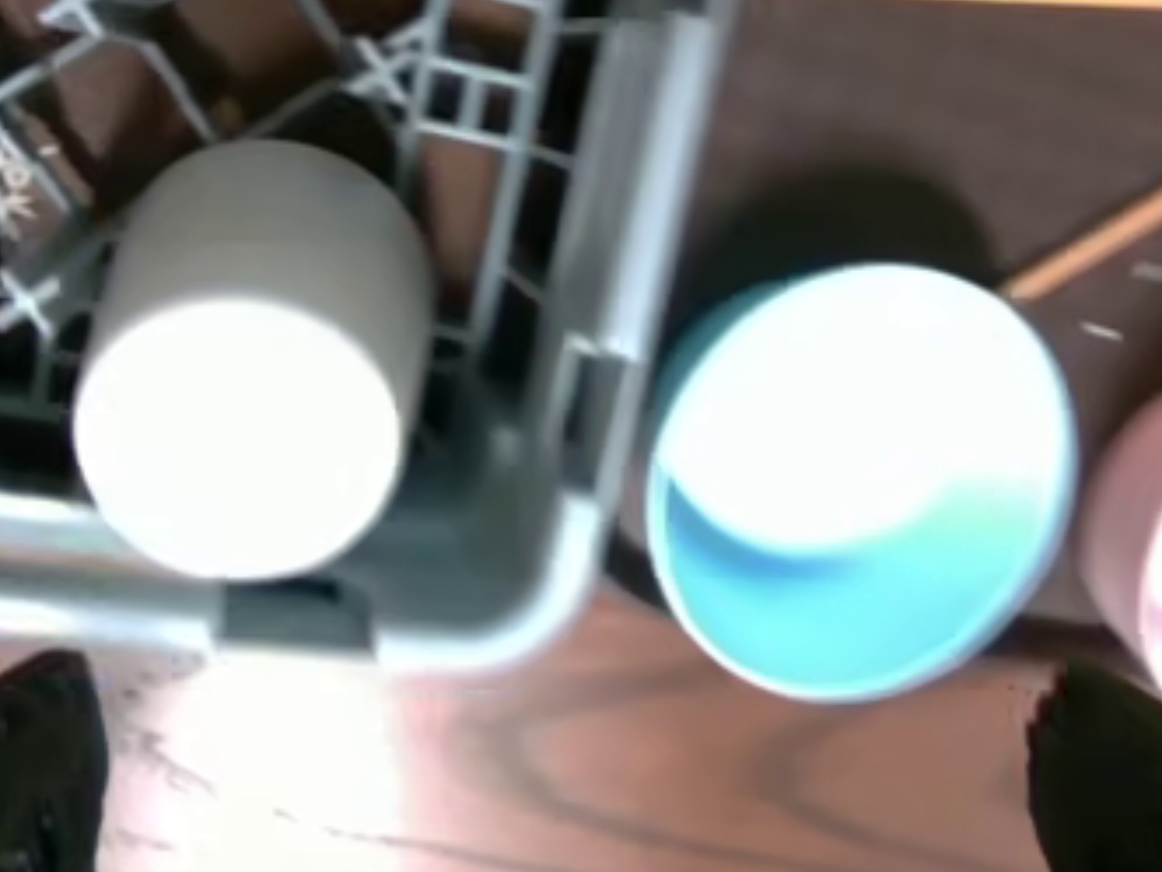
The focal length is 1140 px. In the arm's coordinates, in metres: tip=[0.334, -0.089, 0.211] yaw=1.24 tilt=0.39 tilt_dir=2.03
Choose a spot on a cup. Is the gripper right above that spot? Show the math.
Cup: pixel (250, 393)
Going straight down, the gripper lands at: (392, 386)
Error right in the picture ≈ -0.024 m
Error up in the picture ≈ 0.000 m
Picture right, in the arm's axes = (cos(yaw), sin(yaw)) = (cos(1.24), sin(1.24)) = (0.325, 0.946)
Picture up, in the arm's axes = (-sin(yaw), cos(yaw)) = (-0.946, 0.325)
Move = error right × picture right + error up × picture up = -0.024 × (0.325, 0.946) + 0.000 × (-0.946, 0.325) = (-0.008, -0.023) m
New position = tip + move = (0.334, -0.089) + (-0.008, -0.023) = (0.326, -0.112) m
Distance to move = √((-0.008)² + (-0.023)²) = 0.024 m
Lined up (within 0.02 m)? 0.024 ≥ 0.02, so no
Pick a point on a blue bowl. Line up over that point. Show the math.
Blue bowl: pixel (848, 593)
Going straight down, the gripper lands at: (392, 386)
Error right in the picture ≈ 0.145 m
Error up in the picture ≈ -0.092 m
Picture right, in the arm's axes = (cos(yaw), sin(yaw)) = (cos(1.24), sin(1.24)) = (0.325, 0.946)
Picture up, in the arm's axes = (-sin(yaw), cos(yaw)) = (-0.946, 0.325)
Move = error right × picture right + error up × picture up = 0.145 × (0.325, 0.946) + (-0.092) × (-0.946, 0.325) = (0.134, 0.107) m
New position = tip + move = (0.334, -0.089) + (0.134, 0.107) = (0.468, 0.018) m
Distance to move = √(0.134² + 0.107²) = 0.171 m
Already lined up (within 0.02 m)? 0.171 ≥ 0.02, so no
